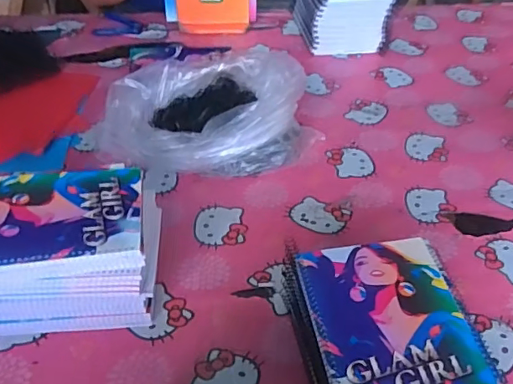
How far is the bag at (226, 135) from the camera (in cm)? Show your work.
Endpoints: (95, 132), (300, 101)
Actual size ≈ 32.7 cm
Apparent size = sqrt((300 - 95)^2 + (132 - 101)^2) = 207 px
Focal length ≈ 510 px
Distance = focal length * actual size / apparent size = 510 * 32.7 / 207 = 80.6 cm
